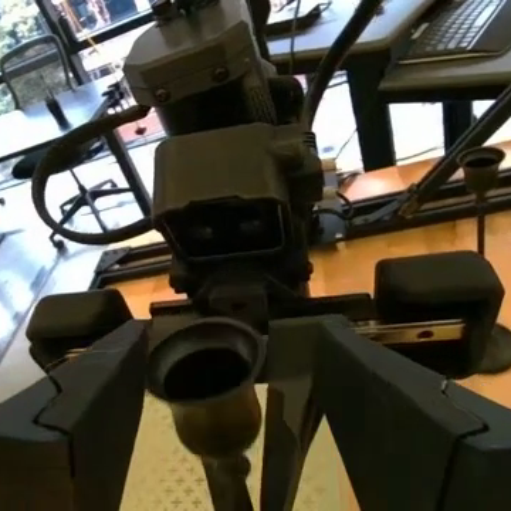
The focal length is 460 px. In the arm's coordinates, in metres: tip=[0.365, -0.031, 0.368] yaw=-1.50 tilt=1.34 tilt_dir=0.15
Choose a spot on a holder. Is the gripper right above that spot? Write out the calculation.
Holder: pixel (209, 372)
Where the gripper would land: (245, 377)
Offset right in the image ≈ -0.009 m
Offset up in the image ≈ 0.005 m
Image right, in the arm's axes = (cos(yaw), sin(yaw)) = (cos(-1.50), sin(-1.50)) = (0.071, -0.997)
Image up, in the arm's axes = (-sin(yaw), cos(yaw)) = (0.997, 0.071)
Move = offset right · image right + offset up · image up = -0.009 · (0.071, -0.997) + 0.005 · (0.997, 0.071) = (0.004, 0.009) m
Target = tip + move = (0.365, -0.031) + (0.004, 0.009) = (0.369, -0.022) m
Length of the move = √(0.004² + 0.009²) = 0.010 m
Lined up (within 0.02 m)? 0.010 < 0.02, so yes
